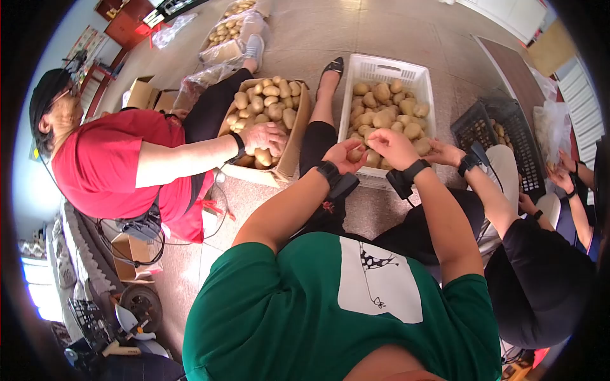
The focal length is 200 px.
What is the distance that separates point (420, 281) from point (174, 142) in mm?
740

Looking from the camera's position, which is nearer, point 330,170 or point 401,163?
point 401,163

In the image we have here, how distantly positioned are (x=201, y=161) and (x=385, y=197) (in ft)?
2.279

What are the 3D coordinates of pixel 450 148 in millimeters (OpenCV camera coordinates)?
(353, -93, 402)

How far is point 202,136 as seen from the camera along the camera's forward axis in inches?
24.87

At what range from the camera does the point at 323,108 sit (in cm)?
74.5

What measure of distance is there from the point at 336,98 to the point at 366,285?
84.9 centimetres

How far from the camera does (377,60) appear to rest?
0.637 metres

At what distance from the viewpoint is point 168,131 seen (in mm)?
514

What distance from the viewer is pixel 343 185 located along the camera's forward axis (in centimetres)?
40.2

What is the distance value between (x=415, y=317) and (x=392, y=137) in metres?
0.343

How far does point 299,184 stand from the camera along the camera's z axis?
1.268 feet

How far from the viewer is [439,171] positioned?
0.764m

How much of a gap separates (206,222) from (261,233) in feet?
2.455

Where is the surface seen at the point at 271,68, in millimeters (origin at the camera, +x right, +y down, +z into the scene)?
(-249, -725, 1041)

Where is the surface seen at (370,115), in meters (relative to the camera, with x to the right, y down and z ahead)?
(0.196, -0.234, 0.611)

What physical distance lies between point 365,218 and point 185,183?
70.2 cm

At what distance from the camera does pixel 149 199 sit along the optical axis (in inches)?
17.17

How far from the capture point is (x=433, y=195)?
0.316m
